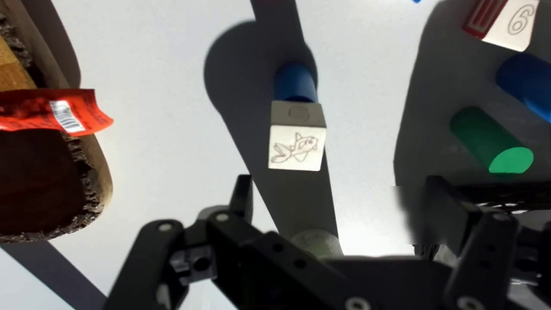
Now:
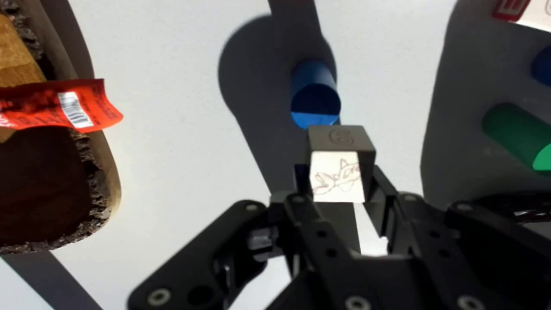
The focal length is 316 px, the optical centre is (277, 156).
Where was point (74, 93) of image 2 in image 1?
[65, 101]
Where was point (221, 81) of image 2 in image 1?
[207, 82]
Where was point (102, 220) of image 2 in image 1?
[96, 214]
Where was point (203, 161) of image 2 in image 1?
[190, 155]
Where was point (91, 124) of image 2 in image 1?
[83, 128]
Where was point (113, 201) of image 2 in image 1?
[105, 196]
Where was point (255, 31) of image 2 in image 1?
[239, 35]
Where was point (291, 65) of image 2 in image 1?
[274, 68]
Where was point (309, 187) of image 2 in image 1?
moved
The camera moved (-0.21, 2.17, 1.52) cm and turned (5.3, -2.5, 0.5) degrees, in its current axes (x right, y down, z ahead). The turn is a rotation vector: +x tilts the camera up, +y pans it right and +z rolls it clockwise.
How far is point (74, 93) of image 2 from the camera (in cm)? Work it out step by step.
In image 1: (65, 101)
Lens distortion: small
With the camera's turn undone = (65, 101) rotated by (-5.3, 2.5, -0.5) degrees = (86, 134)
Shift in y = 134 - 93 = 41 px
Pixels from centre = 134 - 156 = -22 px
Depth = (focal length × move down - pixels from centre × move ahead) / shift = (316 × 2.17 - (-22) × 1.52) / 41 = (685.72 - (-33.44)) / 41 = 719.16 / 41 = 17.5 cm
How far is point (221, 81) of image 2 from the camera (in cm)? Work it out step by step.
In image 1: (207, 82)
Lens distortion: small
With the camera's turn undone = (207, 82) rotated by (-5.3, 2.5, -0.5) degrees = (222, 113)
Shift in y = 113 - 81 = 32 px
Pixels from centre = 113 - 156 = -43 px
Depth = (focal length × move down - pixels from centre × move ahead) / shift = (316 × 2.17 - (-43) × 1.52) / 32 = (685.72 - (-65.36)) / 32 = 751.08 / 32 = 23.5 cm
